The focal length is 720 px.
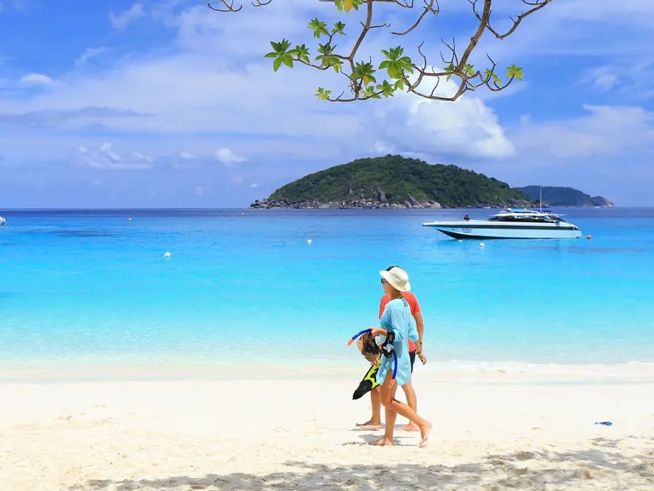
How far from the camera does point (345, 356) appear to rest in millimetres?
14955

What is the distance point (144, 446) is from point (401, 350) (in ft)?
8.62

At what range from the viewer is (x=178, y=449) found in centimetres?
693

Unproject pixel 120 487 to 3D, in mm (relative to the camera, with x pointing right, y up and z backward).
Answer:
(-1615, -1874, -5679)

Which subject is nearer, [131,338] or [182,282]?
[131,338]

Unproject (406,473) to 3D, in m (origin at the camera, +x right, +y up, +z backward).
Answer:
(0.64, -1.86, -6.15)

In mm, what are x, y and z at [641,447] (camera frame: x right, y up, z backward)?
(2913, -1862, -7082)

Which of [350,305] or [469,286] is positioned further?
[469,286]

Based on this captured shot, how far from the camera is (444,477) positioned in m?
6.01

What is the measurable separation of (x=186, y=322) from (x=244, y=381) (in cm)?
840

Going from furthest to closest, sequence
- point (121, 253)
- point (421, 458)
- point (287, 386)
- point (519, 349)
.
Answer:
1. point (121, 253)
2. point (519, 349)
3. point (287, 386)
4. point (421, 458)

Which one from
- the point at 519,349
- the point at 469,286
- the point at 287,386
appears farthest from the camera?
the point at 469,286

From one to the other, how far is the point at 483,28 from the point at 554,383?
8115 mm

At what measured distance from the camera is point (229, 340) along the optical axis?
56.2 feet

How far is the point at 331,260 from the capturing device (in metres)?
41.1

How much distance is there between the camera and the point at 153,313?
832 inches

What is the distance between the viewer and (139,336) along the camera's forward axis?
57.0ft

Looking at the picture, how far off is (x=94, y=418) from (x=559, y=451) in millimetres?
5004

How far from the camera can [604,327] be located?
18987 mm

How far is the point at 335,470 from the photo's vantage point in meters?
6.23

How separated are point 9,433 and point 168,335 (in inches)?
396

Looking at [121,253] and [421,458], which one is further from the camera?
[121,253]

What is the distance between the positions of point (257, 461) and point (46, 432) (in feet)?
8.34
